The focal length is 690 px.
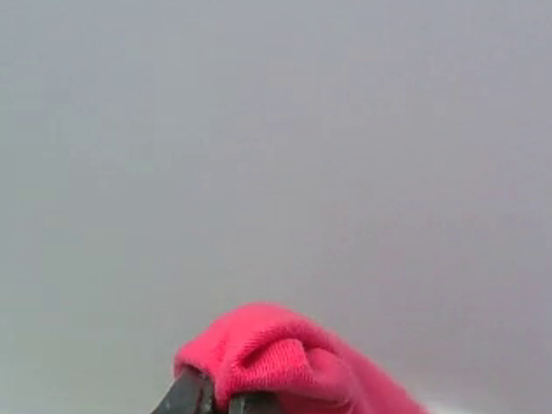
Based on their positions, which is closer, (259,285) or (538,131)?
(538,131)

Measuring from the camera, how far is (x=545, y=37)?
1.335 ft

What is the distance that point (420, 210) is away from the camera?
1.604 feet

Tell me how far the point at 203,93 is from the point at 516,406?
1.392 feet

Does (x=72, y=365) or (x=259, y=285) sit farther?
(x=72, y=365)

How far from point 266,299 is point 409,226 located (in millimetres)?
132

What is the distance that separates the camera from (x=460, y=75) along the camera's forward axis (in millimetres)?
423

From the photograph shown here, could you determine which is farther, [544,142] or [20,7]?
[544,142]

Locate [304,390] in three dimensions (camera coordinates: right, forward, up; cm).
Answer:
(0.6, 12.9, -3.5)

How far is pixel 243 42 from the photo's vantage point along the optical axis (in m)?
0.413

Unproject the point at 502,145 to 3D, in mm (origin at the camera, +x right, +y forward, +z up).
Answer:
(145, 453, 38)

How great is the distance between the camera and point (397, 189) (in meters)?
0.478

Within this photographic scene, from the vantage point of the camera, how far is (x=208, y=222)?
50.2 cm

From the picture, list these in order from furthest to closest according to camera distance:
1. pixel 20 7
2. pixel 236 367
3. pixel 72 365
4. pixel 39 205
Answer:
pixel 72 365 > pixel 39 205 > pixel 20 7 > pixel 236 367

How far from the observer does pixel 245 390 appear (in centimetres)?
11.4

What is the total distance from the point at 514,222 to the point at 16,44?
13.79 inches

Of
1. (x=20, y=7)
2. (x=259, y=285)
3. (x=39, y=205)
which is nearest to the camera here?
(x=20, y=7)

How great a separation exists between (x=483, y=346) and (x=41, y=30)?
1.385 feet

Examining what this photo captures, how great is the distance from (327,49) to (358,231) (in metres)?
0.144

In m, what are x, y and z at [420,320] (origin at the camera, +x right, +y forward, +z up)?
(0.118, 0.563, -0.094)

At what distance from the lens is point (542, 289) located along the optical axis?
536mm

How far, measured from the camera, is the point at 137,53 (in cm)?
41.8

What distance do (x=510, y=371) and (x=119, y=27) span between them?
1.429 feet
